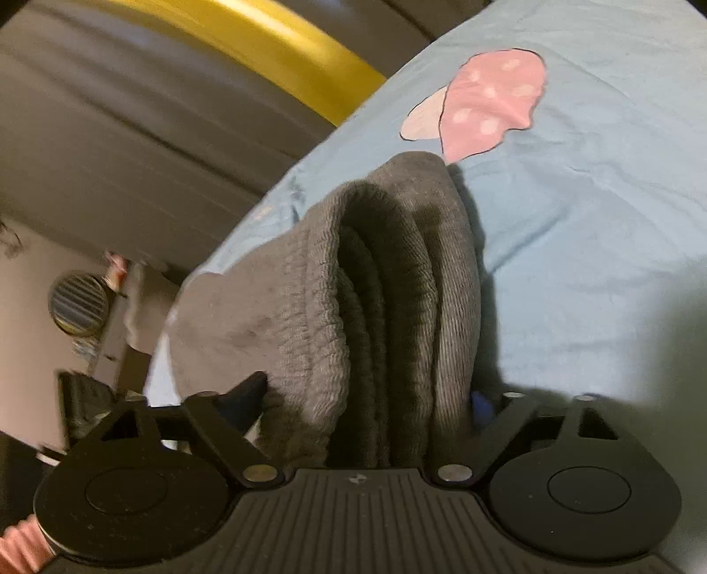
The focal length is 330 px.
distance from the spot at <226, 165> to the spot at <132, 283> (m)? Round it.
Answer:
About 0.86 m, straight-line.
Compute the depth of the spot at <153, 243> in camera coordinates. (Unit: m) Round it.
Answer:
Around 1.48 m.
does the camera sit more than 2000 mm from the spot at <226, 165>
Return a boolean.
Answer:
false
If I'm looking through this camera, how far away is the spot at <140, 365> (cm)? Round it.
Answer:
I'd say 139 cm.
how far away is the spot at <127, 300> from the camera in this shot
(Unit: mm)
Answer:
Somewhere near 1470 mm.
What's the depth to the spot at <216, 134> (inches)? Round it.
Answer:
Somewhere near 42 in.
